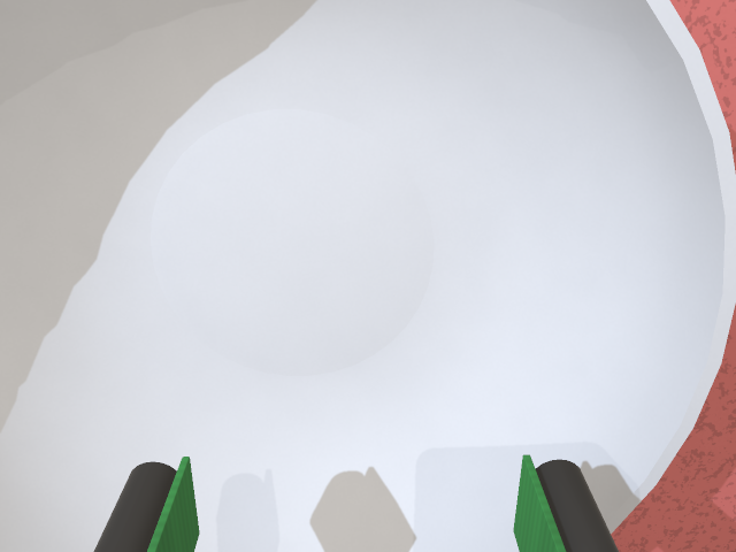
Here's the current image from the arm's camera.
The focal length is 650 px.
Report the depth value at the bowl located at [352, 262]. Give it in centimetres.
About 17.1 centimetres.
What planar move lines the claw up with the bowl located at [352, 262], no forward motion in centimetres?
0.1 centimetres left and 3.0 centimetres up in the tool frame.
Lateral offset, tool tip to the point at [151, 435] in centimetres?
Just about 5.7 centimetres left.
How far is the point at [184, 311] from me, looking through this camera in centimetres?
The depth is 17.6 centimetres.
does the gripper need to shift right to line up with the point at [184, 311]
No.
